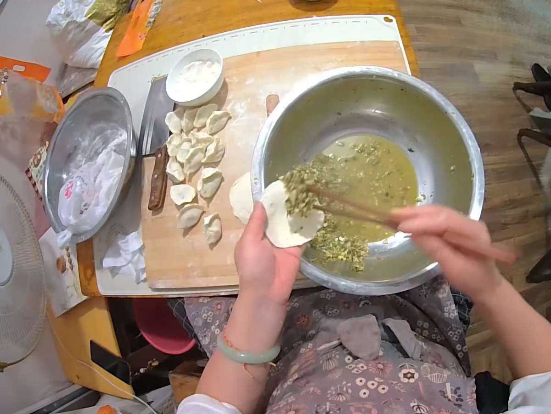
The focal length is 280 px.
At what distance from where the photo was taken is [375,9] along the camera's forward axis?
56.4 cm

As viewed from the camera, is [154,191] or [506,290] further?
[154,191]

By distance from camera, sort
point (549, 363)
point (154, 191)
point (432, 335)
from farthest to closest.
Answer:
point (154, 191) > point (432, 335) > point (549, 363)

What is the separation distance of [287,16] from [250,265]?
61.4 cm

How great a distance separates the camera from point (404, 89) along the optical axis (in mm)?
398

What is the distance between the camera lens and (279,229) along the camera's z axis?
1.117ft

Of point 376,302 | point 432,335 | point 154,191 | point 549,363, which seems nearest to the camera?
point 549,363

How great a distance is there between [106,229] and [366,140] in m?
0.62

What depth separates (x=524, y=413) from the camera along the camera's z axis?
0.408 ft

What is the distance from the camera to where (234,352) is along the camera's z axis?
284mm

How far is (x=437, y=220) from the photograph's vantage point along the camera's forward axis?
213mm

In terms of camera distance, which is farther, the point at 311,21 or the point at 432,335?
the point at 311,21

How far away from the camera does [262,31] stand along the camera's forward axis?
60.2 cm

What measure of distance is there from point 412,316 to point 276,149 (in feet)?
1.14

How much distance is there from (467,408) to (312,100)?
45.9 centimetres

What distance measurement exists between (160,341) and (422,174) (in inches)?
35.11

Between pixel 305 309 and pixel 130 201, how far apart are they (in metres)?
0.46

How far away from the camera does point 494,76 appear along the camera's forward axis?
99.0 centimetres

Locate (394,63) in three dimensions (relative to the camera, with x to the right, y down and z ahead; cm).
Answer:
(23.7, -31.2, 51.1)

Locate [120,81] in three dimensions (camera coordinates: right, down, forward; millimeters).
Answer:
(-470, -339, 665)

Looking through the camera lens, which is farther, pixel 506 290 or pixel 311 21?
pixel 311 21

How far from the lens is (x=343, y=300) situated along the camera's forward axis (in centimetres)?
45.5

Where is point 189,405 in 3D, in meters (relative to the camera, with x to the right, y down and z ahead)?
(-0.115, 0.216, 0.254)
